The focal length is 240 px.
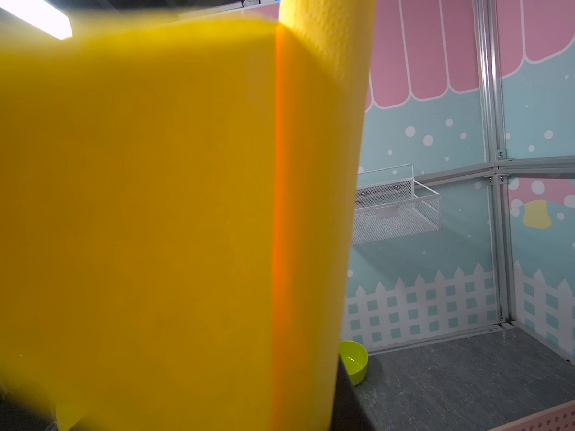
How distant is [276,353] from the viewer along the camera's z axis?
0.064 m

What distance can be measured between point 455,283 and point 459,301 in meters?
0.055

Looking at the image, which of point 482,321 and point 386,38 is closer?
point 386,38

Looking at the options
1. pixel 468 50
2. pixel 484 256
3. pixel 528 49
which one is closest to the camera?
pixel 528 49

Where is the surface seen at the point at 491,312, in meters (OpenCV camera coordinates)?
(0.628, 0.279, 0.725)

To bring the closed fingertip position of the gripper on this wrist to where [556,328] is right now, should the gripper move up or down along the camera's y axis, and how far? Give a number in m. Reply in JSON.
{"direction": "down", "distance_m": 0.216}

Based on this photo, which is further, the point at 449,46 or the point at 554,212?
the point at 449,46

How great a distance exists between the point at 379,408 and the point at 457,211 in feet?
1.731

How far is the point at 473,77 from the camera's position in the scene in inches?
24.78

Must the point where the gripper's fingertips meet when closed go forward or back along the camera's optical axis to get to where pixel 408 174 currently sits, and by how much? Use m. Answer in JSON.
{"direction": "forward", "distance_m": 0.576}

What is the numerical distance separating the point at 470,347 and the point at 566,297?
0.237 metres

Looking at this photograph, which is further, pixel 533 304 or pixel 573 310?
pixel 533 304

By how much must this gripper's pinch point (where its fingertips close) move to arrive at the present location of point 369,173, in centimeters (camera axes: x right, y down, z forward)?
(23.1, -16.0, 58.2)

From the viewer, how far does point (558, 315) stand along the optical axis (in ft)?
1.858

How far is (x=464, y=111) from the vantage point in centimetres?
64.3

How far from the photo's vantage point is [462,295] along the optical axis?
723mm

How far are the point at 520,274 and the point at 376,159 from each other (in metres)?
0.501

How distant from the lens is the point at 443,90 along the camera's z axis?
639 mm

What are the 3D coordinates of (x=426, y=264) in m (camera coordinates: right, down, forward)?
(0.420, 0.137, 0.714)

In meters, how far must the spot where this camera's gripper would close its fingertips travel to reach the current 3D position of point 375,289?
0.706

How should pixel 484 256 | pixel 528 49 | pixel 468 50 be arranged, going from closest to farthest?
pixel 528 49 → pixel 468 50 → pixel 484 256

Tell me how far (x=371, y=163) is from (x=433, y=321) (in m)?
0.497

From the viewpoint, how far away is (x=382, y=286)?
728 millimetres

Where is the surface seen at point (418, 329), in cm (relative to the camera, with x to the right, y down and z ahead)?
(40.8, 33.0, 74.4)

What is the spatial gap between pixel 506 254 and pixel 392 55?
2.038ft

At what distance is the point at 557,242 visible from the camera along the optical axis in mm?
539

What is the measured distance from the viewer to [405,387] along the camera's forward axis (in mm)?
557
